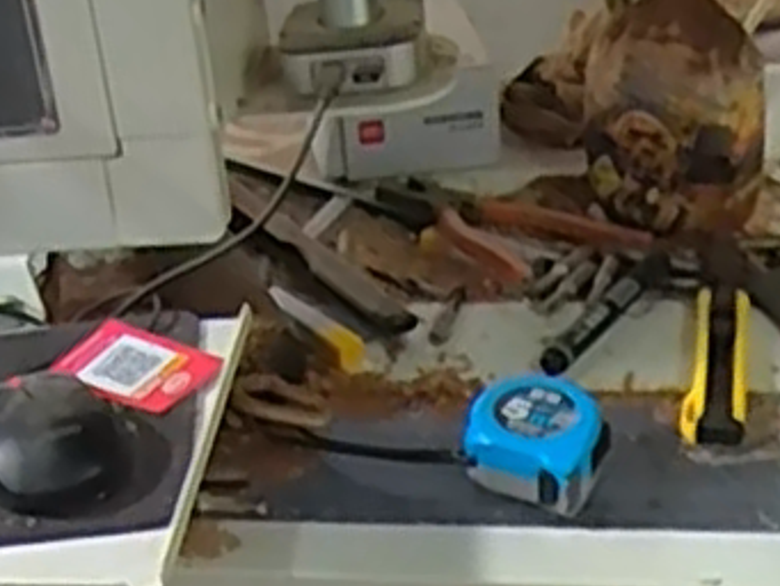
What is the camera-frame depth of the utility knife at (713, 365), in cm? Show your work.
Opposite edges: (725, 285), (710, 445)
Actual size parallel to the image plane ≈ 9.1 cm
Size in pixels = sqrt((725 - 710)^2 + (445 - 285)^2) = 161 px
Focal length ≈ 1320 px
Distance from the camera = focal length * actual size / size in pixels = 1320 * 9.1 / 161 = 74.6 cm
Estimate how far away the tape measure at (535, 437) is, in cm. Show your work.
Opposite edges: (466, 413), (602, 461)
Actual size parallel to the image plane ≈ 7.5 cm
Size in pixels = sqrt((602 - 466)^2 + (461 - 413)^2) = 144 px
Distance from the camera = focal length * actual size / size in pixels = 1320 * 7.5 / 144 = 68.8 cm
